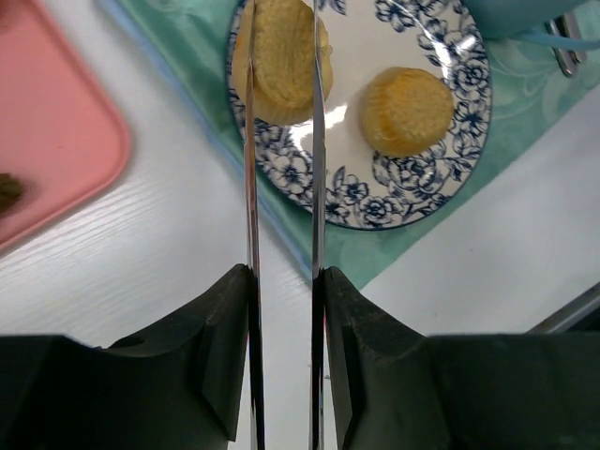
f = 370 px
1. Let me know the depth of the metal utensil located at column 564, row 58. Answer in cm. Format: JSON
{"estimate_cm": 34.7}
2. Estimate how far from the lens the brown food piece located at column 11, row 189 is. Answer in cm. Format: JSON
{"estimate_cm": 20.6}
